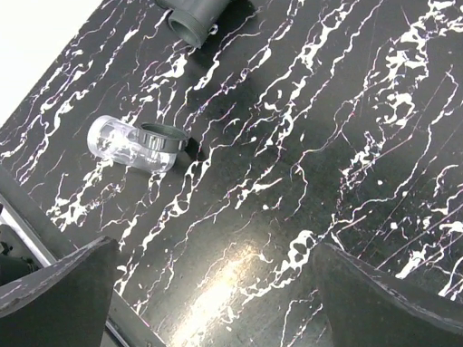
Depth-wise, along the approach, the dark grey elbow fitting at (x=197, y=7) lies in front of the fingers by 42.2 centimetres.
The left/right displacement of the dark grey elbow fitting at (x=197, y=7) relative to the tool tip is 2.1 centimetres to the left.
